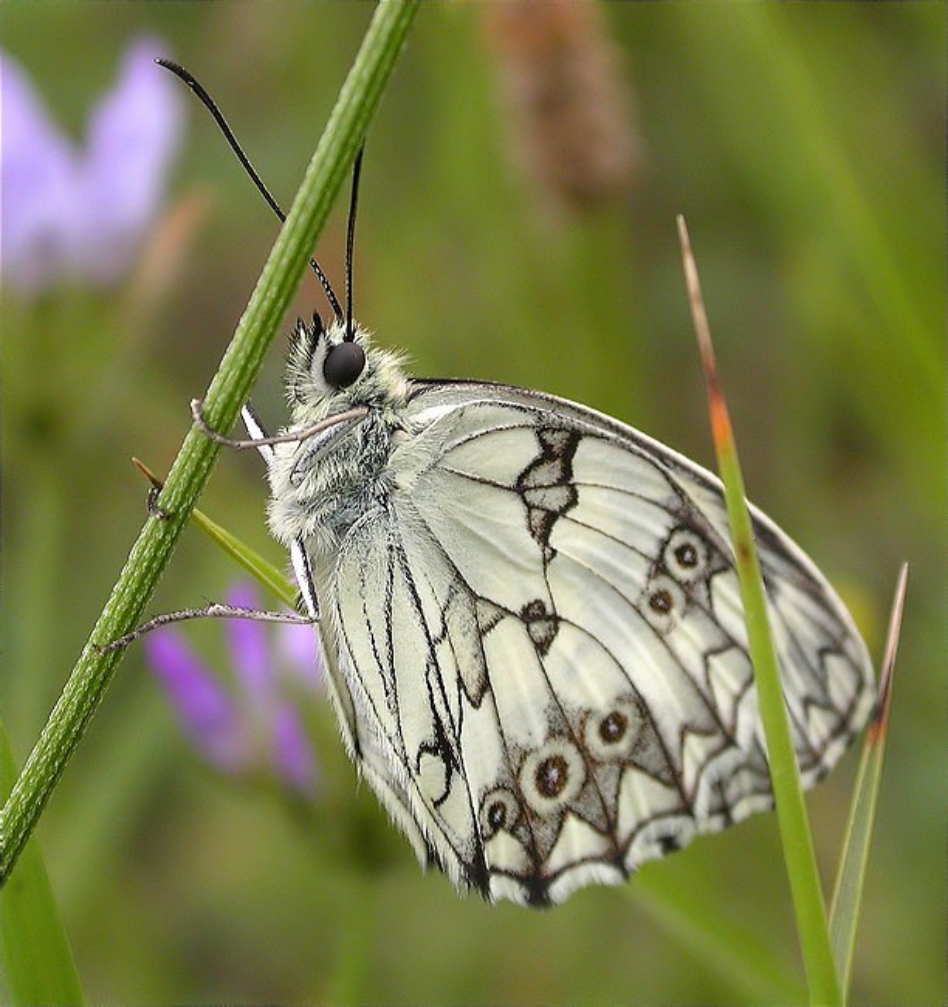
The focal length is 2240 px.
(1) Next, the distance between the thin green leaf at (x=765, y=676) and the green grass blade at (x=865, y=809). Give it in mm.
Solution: 13 mm
